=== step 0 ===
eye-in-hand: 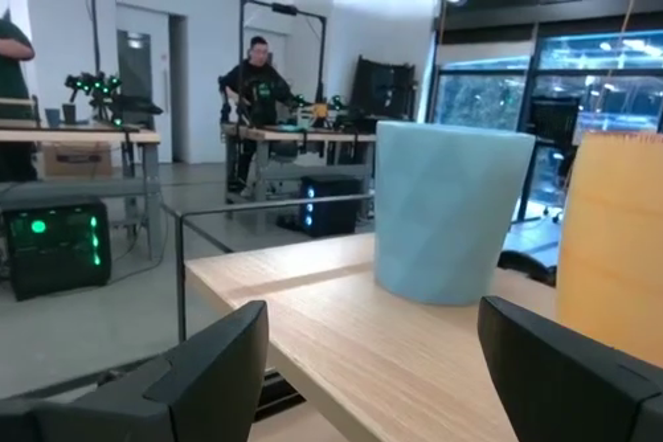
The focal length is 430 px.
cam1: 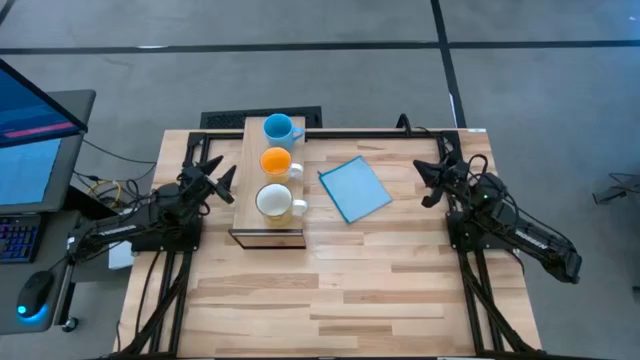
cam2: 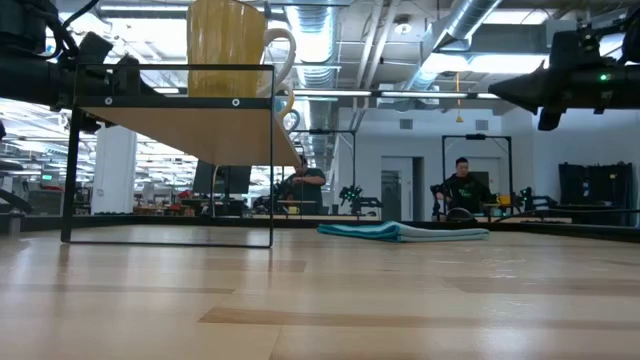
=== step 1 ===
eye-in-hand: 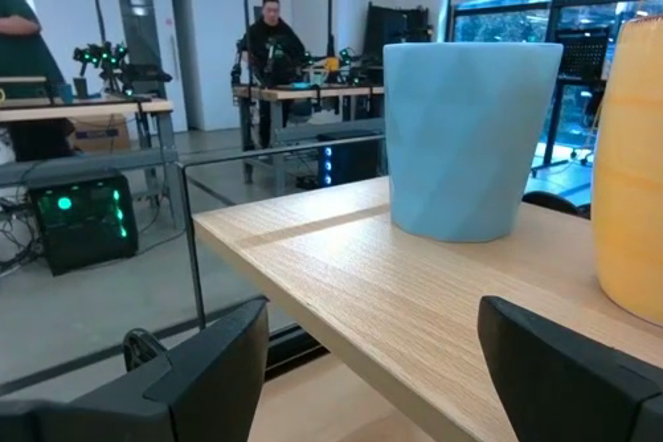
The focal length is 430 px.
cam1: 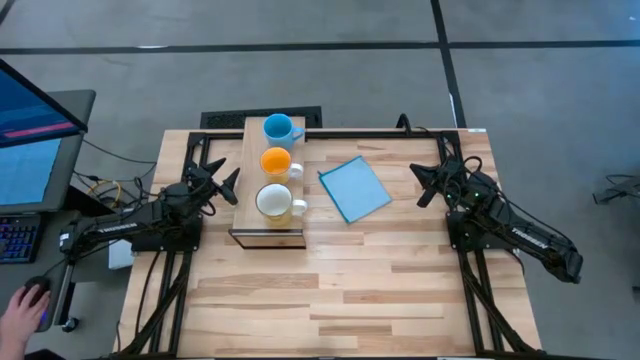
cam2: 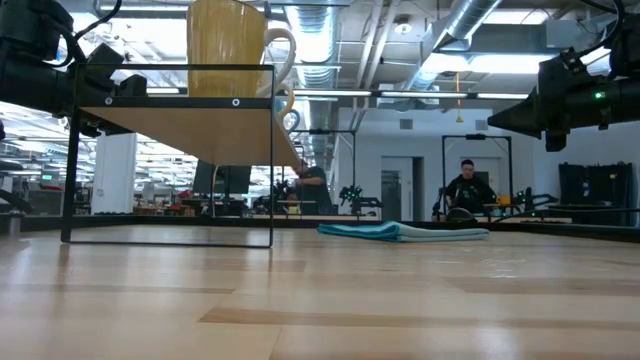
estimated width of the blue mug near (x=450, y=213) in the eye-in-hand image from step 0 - 7.7 cm.
